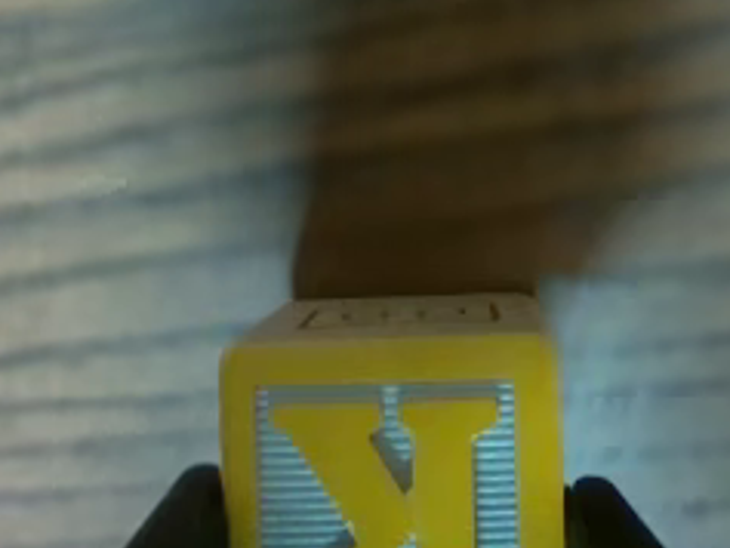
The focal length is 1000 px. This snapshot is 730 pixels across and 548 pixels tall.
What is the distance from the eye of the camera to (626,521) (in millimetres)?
84

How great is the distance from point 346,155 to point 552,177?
0.075ft

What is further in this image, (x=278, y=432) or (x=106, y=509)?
(x=106, y=509)

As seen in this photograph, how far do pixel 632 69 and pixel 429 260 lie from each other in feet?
0.10

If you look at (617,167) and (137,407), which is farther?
(137,407)

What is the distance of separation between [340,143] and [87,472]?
60 mm

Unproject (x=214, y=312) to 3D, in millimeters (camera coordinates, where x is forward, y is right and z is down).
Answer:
(123, -18, 4)

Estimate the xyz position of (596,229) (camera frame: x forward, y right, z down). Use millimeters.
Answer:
(110, 26, -5)

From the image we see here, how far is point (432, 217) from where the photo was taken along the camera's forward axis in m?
0.11

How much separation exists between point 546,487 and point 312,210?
4.4 centimetres

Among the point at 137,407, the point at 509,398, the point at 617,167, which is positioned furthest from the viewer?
the point at 137,407

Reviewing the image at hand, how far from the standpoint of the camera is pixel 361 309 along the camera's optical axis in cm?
10.6

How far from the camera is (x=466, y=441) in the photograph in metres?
0.08

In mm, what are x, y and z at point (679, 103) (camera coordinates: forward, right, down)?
(101, 33, -18)

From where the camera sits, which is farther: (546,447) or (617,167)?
(617,167)

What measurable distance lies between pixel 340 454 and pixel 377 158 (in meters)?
0.04

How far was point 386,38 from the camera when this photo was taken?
10.3 centimetres

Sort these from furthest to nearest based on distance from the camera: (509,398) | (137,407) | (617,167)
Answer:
(137,407)
(617,167)
(509,398)

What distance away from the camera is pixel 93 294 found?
124mm

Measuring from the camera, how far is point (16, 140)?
11.5 cm

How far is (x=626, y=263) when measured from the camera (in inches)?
4.38

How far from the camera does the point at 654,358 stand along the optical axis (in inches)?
4.59

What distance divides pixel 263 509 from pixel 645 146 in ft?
0.17
